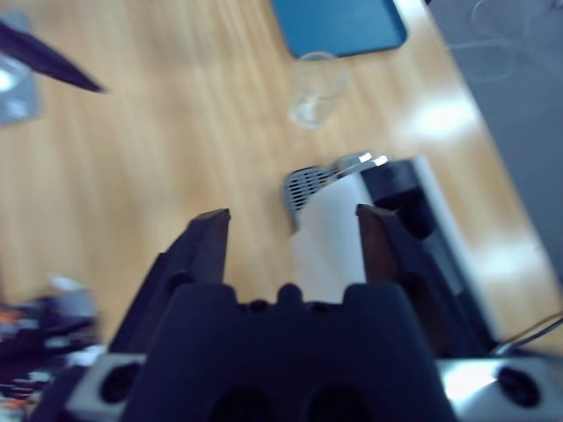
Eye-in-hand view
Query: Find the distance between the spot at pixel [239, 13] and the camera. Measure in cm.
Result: 44 centimeters
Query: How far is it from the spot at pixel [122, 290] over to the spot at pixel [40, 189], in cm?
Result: 18 centimeters
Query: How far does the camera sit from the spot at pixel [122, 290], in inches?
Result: 14 inches
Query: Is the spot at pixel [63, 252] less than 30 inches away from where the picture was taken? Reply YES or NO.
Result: YES
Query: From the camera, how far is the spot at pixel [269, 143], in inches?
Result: 16 inches
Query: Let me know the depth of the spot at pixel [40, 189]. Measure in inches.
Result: 14 inches
